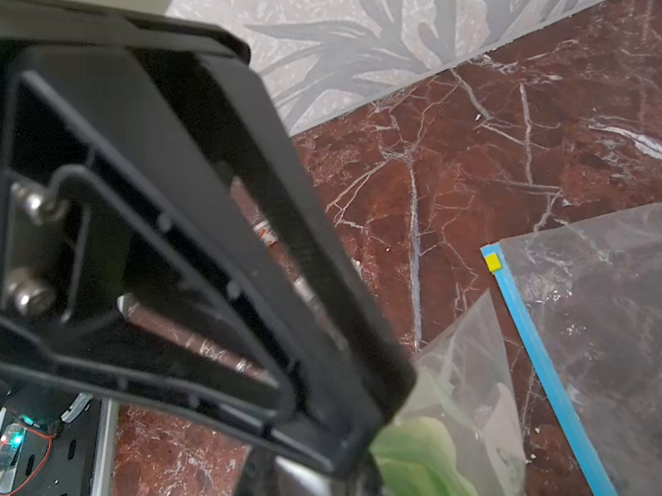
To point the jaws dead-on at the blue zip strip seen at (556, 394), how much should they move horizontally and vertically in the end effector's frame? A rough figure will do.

16 centimetres to the right, 15 centimetres down

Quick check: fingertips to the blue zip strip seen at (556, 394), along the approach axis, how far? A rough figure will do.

Approximately 16 centimetres

